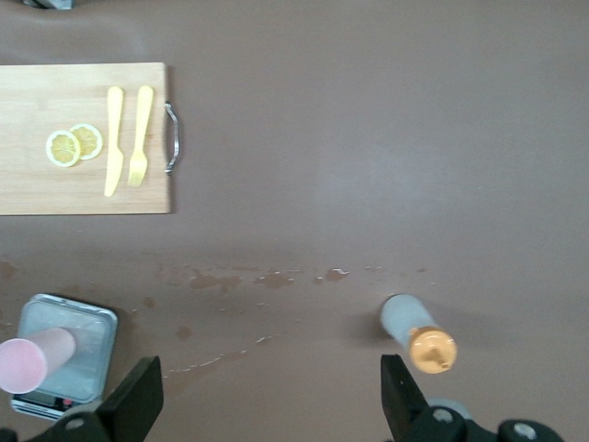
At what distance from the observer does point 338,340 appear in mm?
606

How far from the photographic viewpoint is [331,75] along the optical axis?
59.5 centimetres

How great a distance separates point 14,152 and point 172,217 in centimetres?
27.3

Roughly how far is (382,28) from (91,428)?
0.639 m

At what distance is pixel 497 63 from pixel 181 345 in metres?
0.685

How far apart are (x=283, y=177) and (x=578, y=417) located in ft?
2.027

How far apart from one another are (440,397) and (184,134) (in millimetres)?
601

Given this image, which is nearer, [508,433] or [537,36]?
[508,433]

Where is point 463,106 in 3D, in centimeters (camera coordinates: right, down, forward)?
(26.8, -18.2, 58.7)

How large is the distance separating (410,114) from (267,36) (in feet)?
0.858

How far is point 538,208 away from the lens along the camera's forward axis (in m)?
0.586

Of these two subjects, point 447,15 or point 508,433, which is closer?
point 508,433

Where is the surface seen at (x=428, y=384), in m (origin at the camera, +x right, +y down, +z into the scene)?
(0.219, 0.269, 0.602)

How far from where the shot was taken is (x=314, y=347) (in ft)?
1.996

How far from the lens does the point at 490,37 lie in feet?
1.910

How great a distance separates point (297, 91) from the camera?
0.598m

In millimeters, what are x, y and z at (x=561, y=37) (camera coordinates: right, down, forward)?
(418, -286, 577)

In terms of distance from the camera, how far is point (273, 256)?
0.607 m

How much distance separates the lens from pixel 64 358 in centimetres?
55.7

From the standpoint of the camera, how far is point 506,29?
58.1 cm

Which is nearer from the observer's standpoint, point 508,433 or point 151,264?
point 508,433
